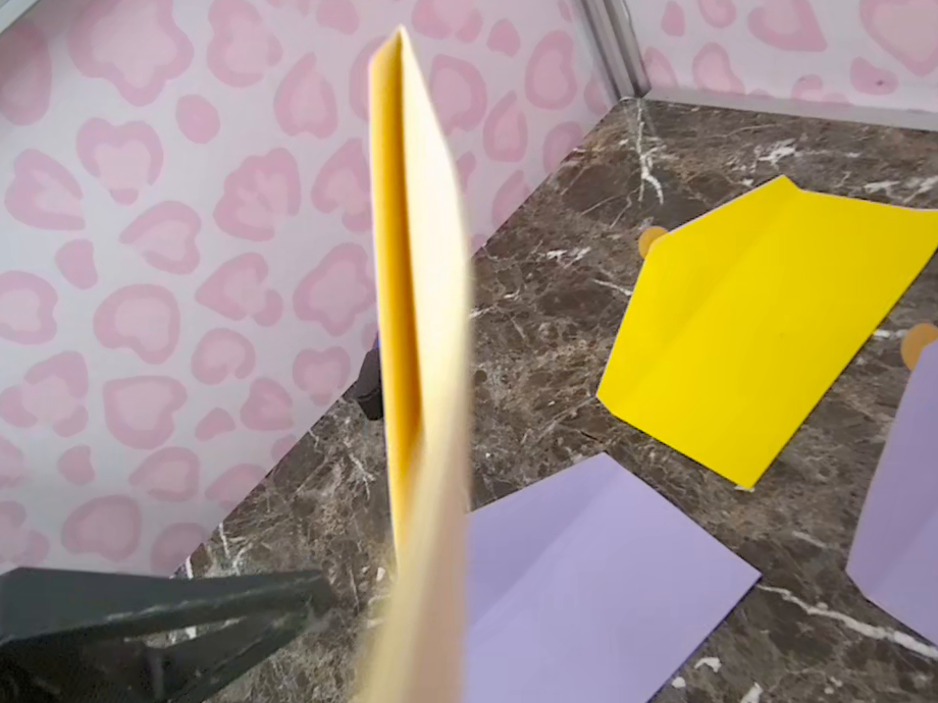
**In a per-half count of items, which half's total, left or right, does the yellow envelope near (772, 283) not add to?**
left

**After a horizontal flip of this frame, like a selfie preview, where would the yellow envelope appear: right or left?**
left

